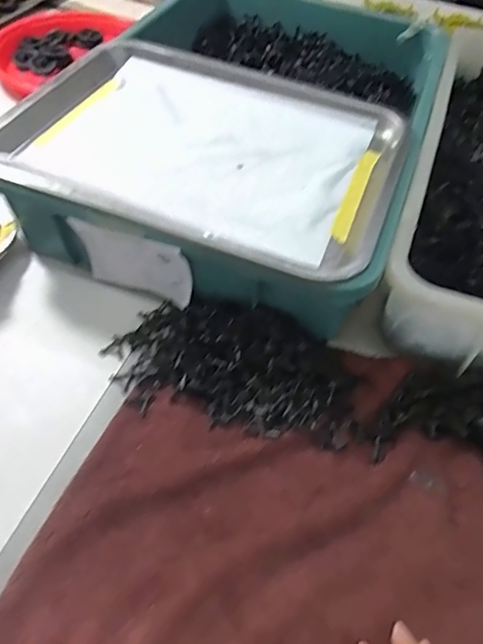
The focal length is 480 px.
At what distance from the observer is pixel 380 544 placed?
32.7cm

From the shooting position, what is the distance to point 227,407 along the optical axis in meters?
0.383

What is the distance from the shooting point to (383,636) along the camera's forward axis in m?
0.293

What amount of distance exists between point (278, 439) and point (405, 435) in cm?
10.2

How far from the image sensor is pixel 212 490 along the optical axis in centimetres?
34.8

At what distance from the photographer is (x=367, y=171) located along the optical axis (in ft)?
1.497

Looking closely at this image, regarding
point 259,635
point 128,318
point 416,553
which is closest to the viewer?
point 259,635

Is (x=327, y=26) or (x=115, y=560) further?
(x=327, y=26)

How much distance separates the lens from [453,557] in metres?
0.322

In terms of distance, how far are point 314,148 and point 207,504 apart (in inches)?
13.19

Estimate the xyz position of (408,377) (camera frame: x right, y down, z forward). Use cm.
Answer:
(14.0, 4.7, 39.4)

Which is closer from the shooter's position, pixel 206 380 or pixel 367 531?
pixel 367 531

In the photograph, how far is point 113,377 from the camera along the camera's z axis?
0.408 meters

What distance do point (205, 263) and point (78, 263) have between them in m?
0.148

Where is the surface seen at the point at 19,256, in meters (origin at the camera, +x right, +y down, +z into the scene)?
(-0.221, -0.065, 0.492)

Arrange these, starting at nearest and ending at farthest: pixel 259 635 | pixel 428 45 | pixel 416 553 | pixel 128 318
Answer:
pixel 259 635
pixel 416 553
pixel 128 318
pixel 428 45

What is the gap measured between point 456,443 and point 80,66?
1.692 ft

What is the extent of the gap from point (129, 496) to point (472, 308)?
0.940 feet

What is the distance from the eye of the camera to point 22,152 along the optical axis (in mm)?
447

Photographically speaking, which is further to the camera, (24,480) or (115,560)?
(24,480)

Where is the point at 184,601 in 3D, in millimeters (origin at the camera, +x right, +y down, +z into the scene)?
(-36, 178, 305)

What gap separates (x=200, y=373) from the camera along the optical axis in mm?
390

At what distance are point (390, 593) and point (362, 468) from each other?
8.5 cm
